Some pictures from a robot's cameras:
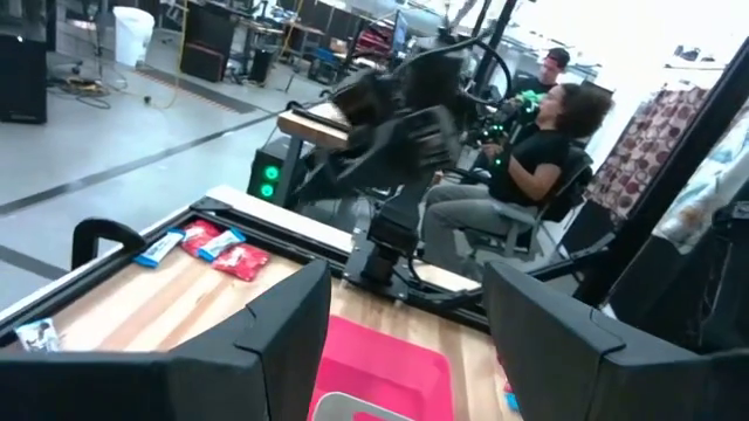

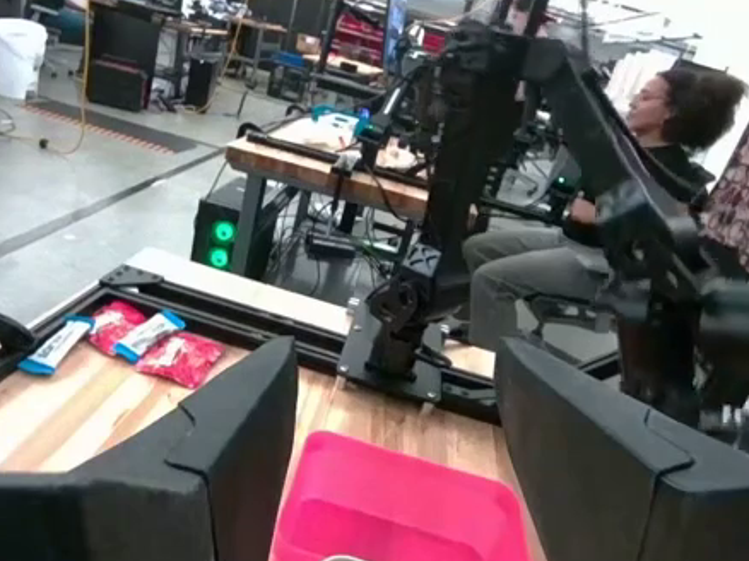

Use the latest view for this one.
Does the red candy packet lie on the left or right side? Left
